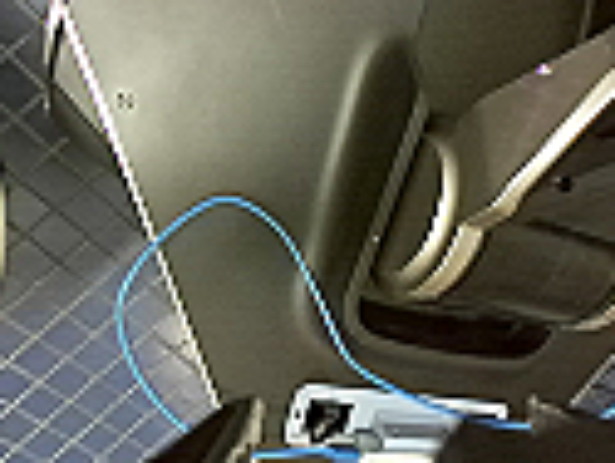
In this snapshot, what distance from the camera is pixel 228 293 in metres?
0.316

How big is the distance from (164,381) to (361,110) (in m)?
0.546

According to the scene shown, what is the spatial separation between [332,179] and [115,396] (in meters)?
0.539

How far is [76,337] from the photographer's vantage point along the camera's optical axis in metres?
0.623

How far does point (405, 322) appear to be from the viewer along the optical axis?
0.380 meters

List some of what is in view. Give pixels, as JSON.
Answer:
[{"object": "blue cable", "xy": [135, 273]}]

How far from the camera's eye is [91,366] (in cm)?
63.9

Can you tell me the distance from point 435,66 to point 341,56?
0.330 ft

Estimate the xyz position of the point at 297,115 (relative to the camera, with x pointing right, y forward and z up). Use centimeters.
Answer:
(-0.7, 31.0, 8.1)

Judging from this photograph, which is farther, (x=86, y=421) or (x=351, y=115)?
(x=86, y=421)

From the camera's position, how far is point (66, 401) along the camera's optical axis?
0.641 meters

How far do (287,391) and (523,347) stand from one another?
0.712ft

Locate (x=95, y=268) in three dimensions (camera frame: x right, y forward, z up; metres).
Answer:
(-0.289, 0.606, -0.051)

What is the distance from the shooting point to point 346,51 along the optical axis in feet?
1.025

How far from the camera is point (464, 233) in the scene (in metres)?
0.258

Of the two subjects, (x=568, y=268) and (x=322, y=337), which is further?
(x=322, y=337)

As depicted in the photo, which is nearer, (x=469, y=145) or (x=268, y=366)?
(x=469, y=145)

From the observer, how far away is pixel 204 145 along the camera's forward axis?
11.64 inches
